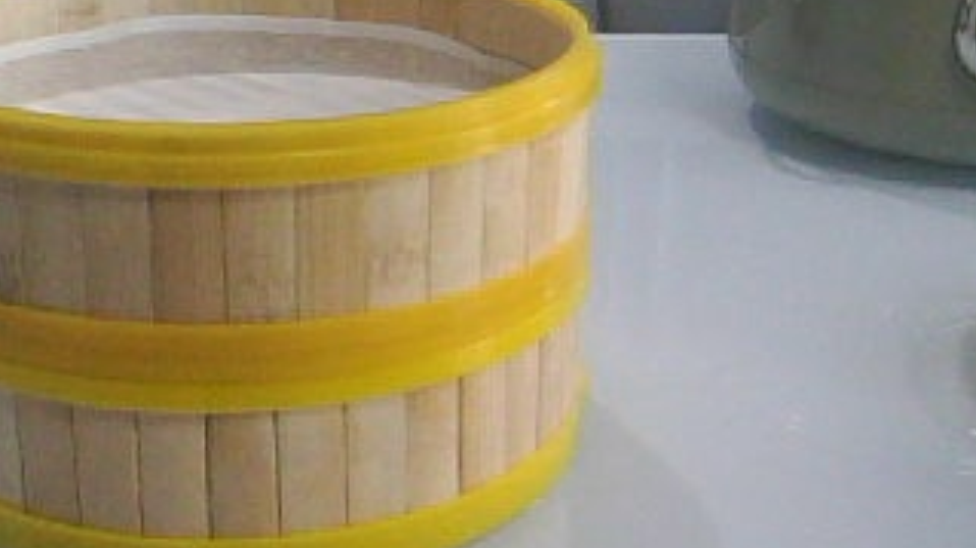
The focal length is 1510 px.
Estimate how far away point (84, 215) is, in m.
0.367
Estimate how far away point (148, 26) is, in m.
0.551
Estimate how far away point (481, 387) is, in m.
0.407
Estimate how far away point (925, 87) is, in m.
0.666
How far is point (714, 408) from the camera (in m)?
0.502
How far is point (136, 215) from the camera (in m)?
0.365
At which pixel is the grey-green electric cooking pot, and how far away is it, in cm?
(922, 22), 65.9 cm
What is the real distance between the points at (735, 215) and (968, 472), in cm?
22.2
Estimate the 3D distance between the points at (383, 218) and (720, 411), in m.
0.180
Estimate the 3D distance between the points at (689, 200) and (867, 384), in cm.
18.6
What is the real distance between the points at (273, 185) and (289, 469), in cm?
7.6
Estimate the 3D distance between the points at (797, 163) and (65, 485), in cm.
46.3
